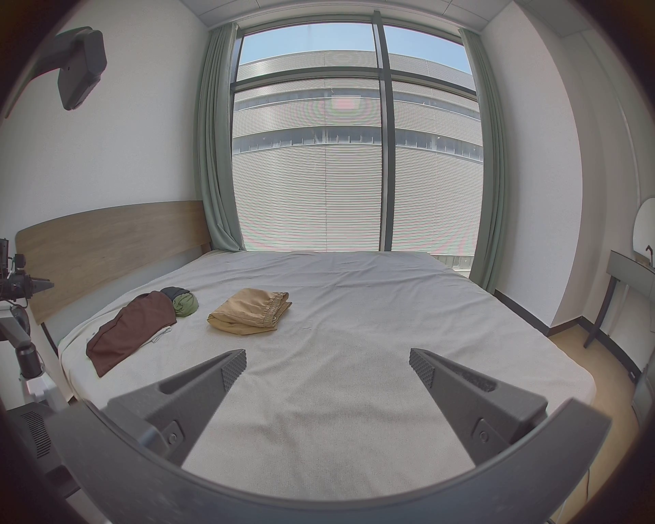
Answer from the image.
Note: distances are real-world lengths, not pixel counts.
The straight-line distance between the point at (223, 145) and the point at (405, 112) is 62.9 inches.
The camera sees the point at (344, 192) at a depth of 58.3 inches.
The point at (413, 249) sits 58.5 inches from the camera.
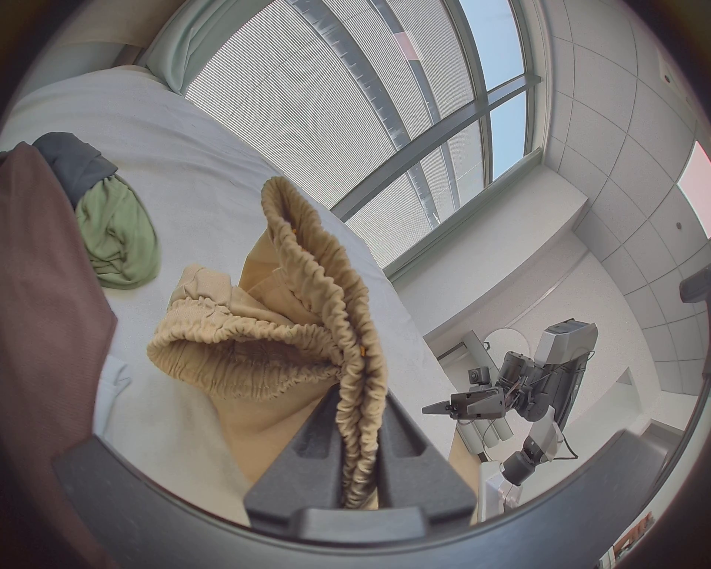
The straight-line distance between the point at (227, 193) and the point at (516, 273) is 103.7 inches.
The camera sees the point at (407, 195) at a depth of 62.4 inches.
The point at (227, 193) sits 14.5 inches from the camera.
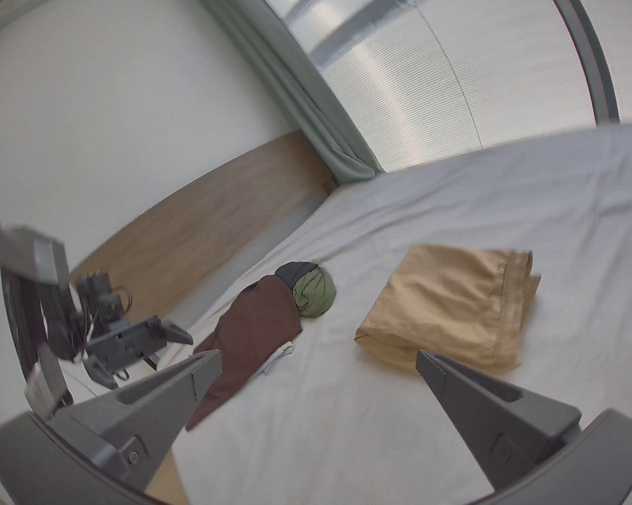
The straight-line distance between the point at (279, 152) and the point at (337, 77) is 22.3 inches.
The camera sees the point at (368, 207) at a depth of 32.5 inches.
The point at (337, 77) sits 39.2 inches from the camera.
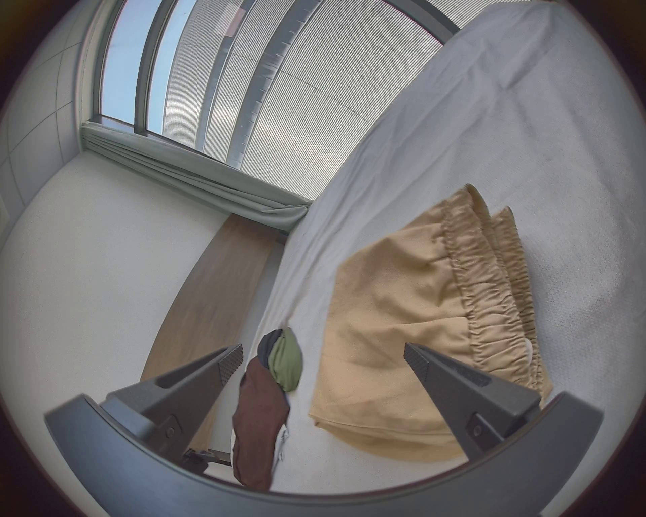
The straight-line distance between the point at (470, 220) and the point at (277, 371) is 16.6 inches.
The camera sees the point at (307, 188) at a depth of 44.0 inches.
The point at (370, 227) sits 13.0 inches from the camera.
